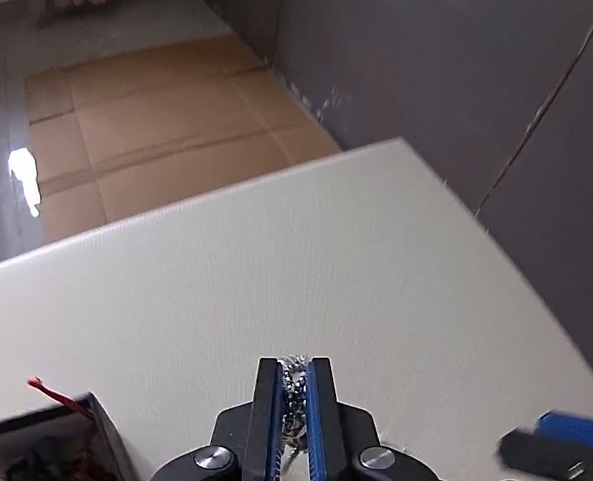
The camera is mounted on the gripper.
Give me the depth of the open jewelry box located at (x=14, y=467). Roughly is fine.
15 centimeters
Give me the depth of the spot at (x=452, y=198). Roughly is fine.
34 centimeters
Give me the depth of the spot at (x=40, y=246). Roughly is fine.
74 centimeters
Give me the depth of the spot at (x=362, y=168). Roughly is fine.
34 centimeters
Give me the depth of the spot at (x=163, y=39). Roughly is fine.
122 centimeters
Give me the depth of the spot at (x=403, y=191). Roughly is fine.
33 centimeters
